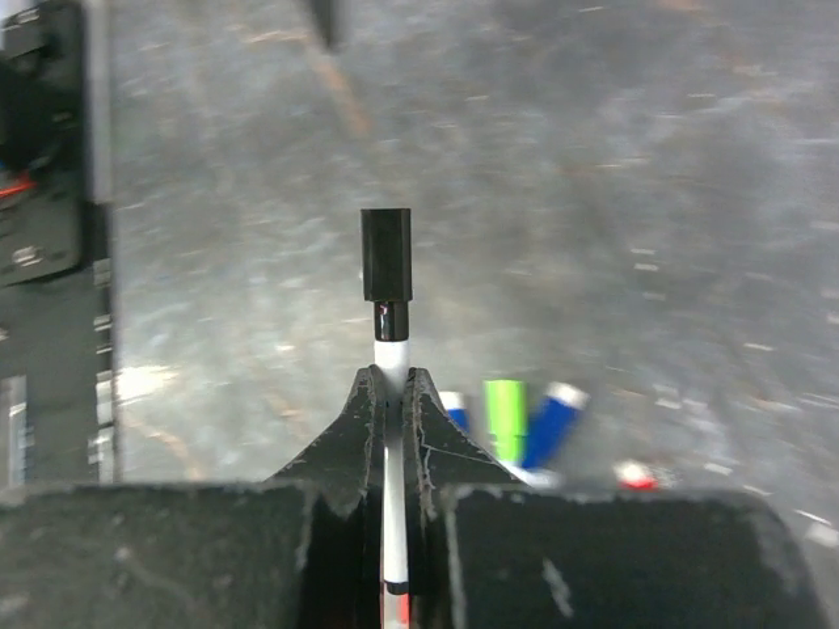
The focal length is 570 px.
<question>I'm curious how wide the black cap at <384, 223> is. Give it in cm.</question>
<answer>1.2 cm</answer>
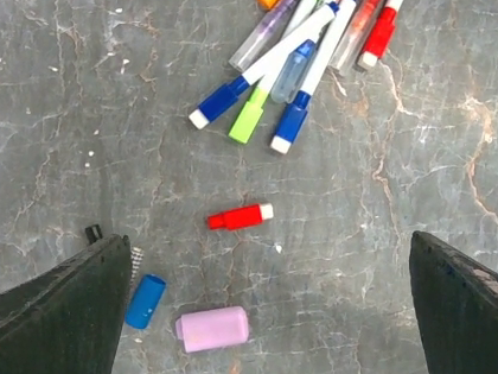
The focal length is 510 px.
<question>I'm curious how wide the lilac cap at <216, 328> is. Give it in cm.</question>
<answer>2.4 cm</answer>
